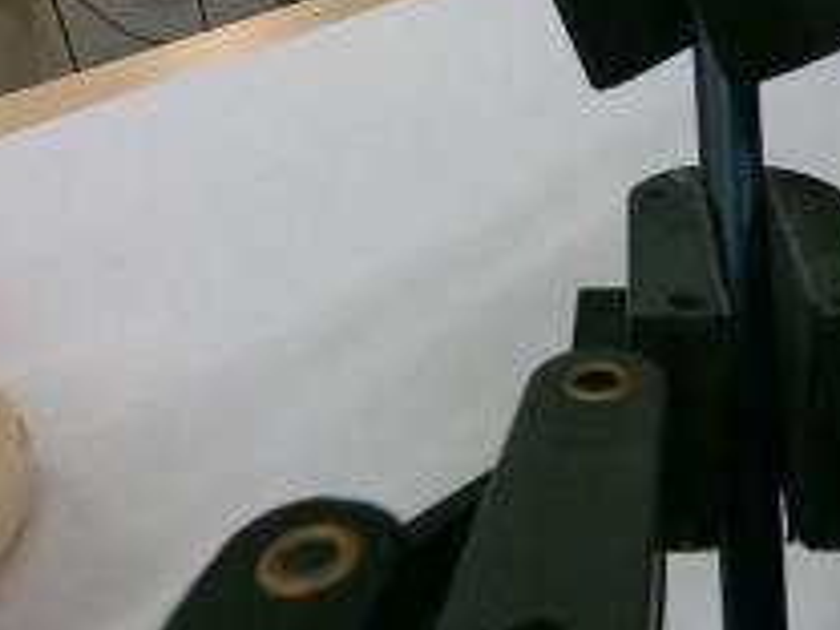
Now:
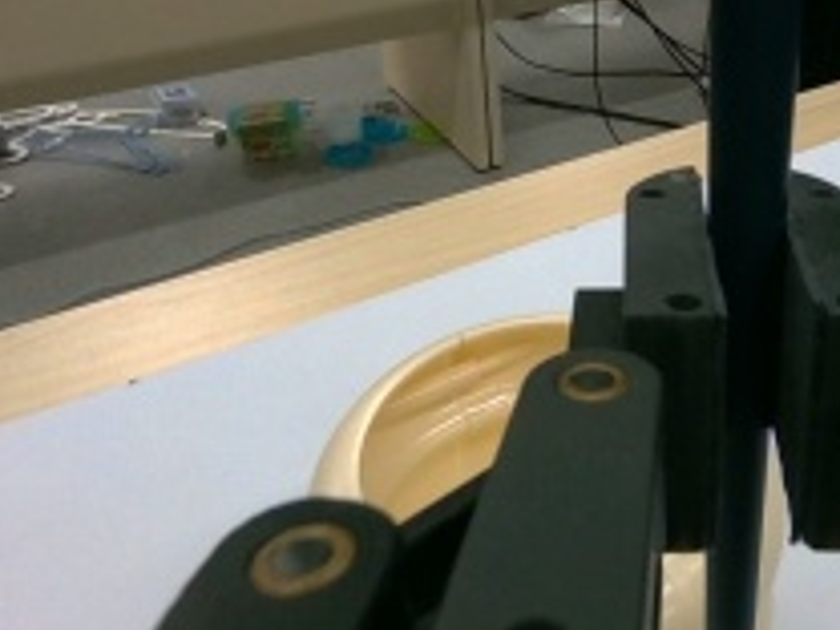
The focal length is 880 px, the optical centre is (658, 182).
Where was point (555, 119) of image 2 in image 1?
hidden
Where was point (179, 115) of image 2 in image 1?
out of view
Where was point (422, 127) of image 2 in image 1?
hidden
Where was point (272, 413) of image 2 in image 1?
out of view
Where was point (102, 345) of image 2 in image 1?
out of view
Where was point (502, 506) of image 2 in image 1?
on the gripper
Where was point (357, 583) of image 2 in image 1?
on the gripper
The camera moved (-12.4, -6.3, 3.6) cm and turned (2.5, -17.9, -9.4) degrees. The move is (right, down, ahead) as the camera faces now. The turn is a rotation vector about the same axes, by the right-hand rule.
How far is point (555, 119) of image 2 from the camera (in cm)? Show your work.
Same point in image 1: hidden, so can't triangulate
Estimated depth ≈ 205.8 cm
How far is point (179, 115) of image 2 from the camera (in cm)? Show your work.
Same point in image 1: out of view, so can't triangulate
Estimated depth ≈ 209.3 cm
